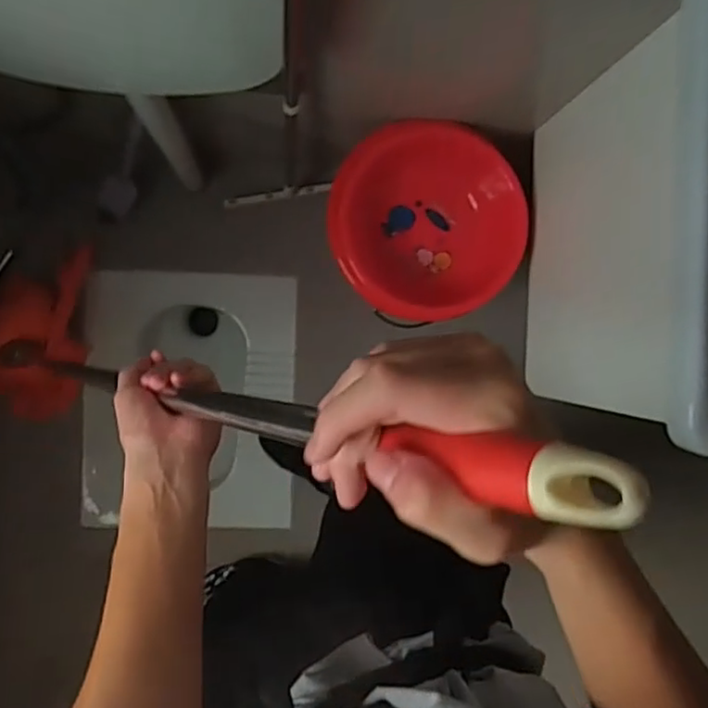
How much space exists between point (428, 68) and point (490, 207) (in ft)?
1.35

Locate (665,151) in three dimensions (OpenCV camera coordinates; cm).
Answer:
(34.4, -22.3, 71.6)

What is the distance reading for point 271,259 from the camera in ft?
4.68

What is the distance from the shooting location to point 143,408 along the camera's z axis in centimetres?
49.2

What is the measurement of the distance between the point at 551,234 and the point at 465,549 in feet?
3.14

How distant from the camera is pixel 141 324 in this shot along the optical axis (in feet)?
4.72

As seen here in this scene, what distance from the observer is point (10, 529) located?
1.36 meters

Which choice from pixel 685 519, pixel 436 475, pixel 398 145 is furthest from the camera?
pixel 685 519

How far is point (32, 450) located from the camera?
139.8cm

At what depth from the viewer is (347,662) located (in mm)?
476

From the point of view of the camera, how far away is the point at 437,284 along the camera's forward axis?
48.53 inches

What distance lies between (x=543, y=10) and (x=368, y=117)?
44.8 cm

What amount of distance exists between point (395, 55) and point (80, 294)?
32.64 inches

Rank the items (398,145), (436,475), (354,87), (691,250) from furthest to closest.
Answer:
(354,87) → (398,145) → (691,250) → (436,475)

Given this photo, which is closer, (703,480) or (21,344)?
(21,344)

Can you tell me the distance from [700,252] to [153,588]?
605 millimetres

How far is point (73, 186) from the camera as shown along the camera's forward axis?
130.1cm

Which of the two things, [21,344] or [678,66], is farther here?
[21,344]

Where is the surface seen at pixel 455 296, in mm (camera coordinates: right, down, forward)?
(189, -108, 1211)

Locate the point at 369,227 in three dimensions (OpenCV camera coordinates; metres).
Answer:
(0.029, -0.241, 1.237)

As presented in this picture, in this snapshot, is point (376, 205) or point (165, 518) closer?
point (165, 518)

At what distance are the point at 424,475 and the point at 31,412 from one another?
1.38 metres

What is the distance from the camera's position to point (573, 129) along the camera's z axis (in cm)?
103.3
